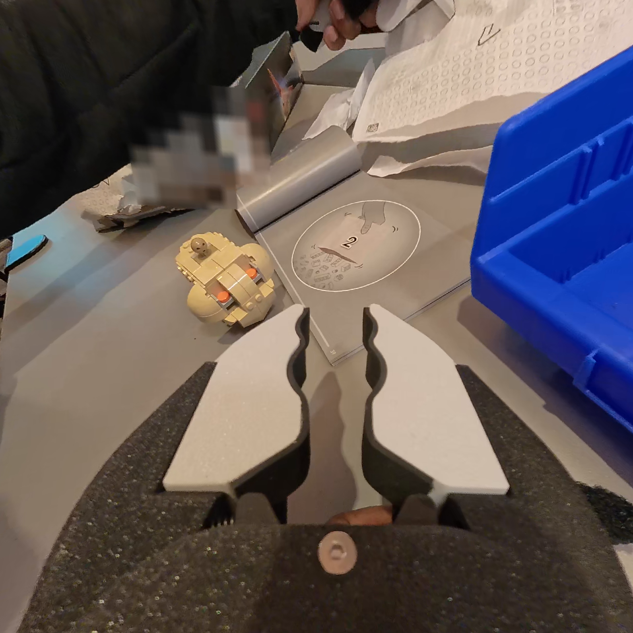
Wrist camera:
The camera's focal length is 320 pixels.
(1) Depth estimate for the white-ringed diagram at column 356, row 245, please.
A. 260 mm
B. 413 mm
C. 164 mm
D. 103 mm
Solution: A
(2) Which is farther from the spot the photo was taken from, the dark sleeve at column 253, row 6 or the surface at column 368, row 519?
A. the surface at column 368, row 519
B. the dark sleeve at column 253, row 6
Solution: B
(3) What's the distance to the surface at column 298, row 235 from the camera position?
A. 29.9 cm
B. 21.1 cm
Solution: A
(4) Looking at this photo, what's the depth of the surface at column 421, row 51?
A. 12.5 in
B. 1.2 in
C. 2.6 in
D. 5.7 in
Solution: A
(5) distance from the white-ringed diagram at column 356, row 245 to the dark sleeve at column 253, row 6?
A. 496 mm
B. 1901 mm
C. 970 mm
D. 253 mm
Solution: D
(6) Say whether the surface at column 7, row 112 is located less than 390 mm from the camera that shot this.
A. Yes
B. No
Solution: A
